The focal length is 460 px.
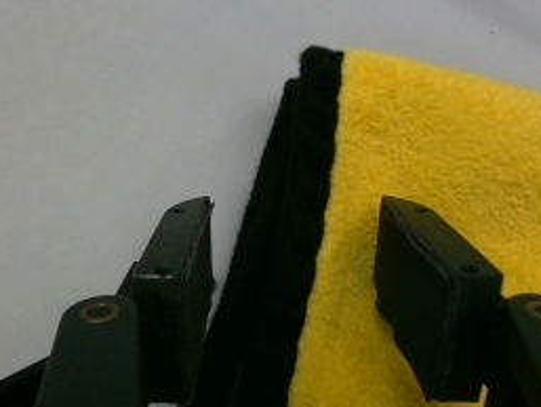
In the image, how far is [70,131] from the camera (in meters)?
0.135

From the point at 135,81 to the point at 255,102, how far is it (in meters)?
0.039

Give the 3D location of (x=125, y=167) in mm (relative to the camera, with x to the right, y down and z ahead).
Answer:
(-42, -10, 131)

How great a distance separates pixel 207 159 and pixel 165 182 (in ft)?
0.046

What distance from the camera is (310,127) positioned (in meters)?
0.111

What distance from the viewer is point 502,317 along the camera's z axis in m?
0.067

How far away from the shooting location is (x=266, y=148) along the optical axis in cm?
13.1

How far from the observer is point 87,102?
140 millimetres

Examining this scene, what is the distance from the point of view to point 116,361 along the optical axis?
5.5cm

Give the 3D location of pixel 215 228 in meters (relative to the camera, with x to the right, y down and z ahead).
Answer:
(-0.013, 0.006, 0.109)

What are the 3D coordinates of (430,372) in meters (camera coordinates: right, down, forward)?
(0.026, 0.027, 0.074)

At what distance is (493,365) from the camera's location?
68mm

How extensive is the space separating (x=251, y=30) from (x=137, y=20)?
3.9 centimetres

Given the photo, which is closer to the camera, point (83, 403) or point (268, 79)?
point (83, 403)

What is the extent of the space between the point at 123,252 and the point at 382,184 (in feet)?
0.224

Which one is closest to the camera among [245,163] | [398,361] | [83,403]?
[83,403]

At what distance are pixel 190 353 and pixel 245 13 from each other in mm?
126

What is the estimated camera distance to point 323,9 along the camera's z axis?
0.536ft

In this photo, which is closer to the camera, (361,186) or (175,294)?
(175,294)

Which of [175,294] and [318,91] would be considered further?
[318,91]

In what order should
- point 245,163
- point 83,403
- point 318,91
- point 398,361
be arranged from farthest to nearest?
point 245,163 → point 318,91 → point 398,361 → point 83,403

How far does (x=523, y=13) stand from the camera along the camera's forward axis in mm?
169

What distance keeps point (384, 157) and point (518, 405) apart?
0.061 m
